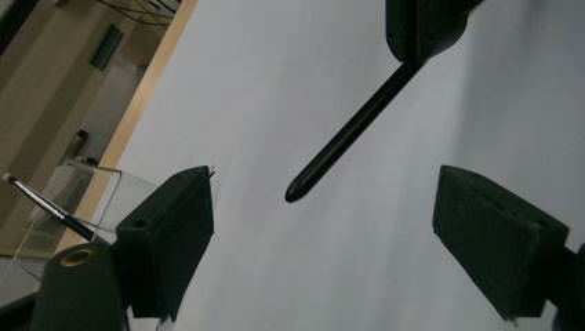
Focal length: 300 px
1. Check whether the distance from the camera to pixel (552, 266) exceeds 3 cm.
yes
